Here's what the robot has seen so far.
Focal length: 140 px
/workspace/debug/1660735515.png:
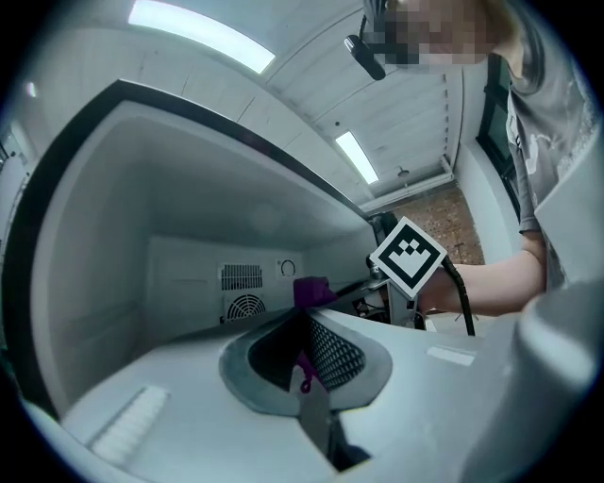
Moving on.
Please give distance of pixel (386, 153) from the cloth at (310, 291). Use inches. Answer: Measured point to point, pixel (386, 153) and the cloth at (310, 291) are 104.5 inches apart.
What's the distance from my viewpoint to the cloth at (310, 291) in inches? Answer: Judging by eye, the cloth at (310, 291) is 8.1 inches from the camera.
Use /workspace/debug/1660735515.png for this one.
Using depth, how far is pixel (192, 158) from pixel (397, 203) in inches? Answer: The segment joining pixel (192, 158) and pixel (397, 203) has a length of 142.4 inches.
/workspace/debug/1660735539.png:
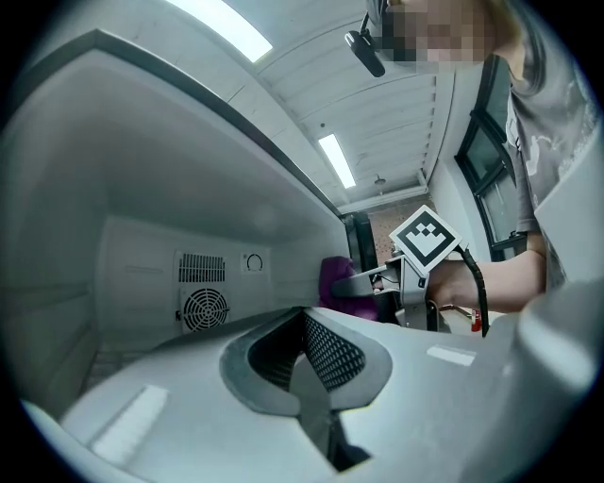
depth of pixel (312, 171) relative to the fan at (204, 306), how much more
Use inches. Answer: Pixel (312, 171) is more remote from the camera than the fan at (204, 306) by 85.3 inches.
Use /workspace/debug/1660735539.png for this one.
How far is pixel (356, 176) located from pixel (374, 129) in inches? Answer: The actual distance between pixel (356, 176) and pixel (374, 129) is close to 41.7 inches.
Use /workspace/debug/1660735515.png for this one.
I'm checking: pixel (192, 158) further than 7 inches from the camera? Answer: no
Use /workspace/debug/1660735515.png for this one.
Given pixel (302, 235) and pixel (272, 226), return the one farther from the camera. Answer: Comparing pixel (272, 226) and pixel (302, 235), the more distant object is pixel (302, 235).
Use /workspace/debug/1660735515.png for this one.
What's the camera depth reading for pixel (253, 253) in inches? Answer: From the lens, pixel (253, 253) is about 11.7 inches away.
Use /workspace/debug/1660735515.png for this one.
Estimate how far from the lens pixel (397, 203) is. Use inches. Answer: The z-distance from the camera to pixel (397, 203) is 110.9 inches.
